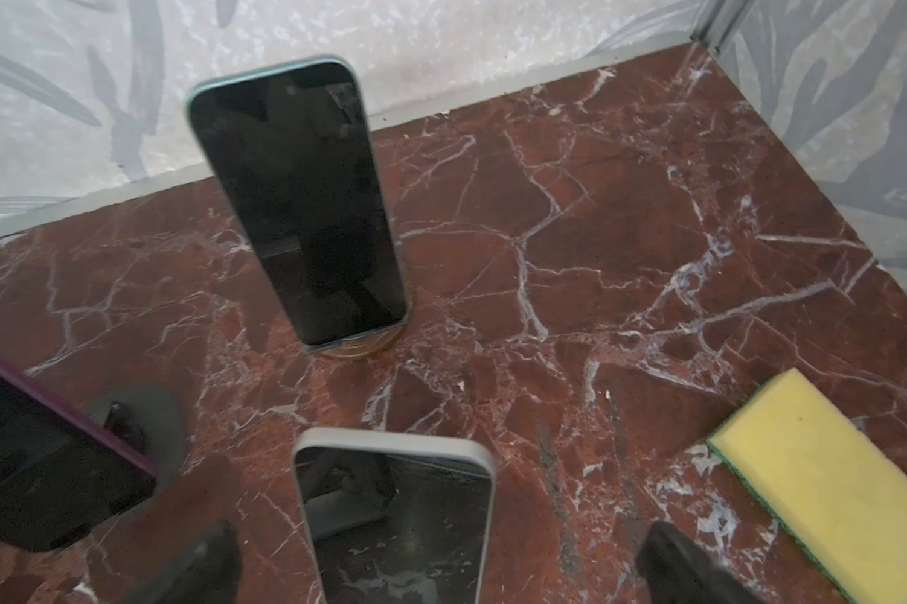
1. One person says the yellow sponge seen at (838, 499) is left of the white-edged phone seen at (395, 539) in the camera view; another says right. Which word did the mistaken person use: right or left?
Left
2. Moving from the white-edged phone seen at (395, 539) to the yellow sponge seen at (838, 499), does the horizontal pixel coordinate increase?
Yes
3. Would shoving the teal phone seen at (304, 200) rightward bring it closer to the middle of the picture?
Yes
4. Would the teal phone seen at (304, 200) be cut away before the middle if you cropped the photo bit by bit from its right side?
No
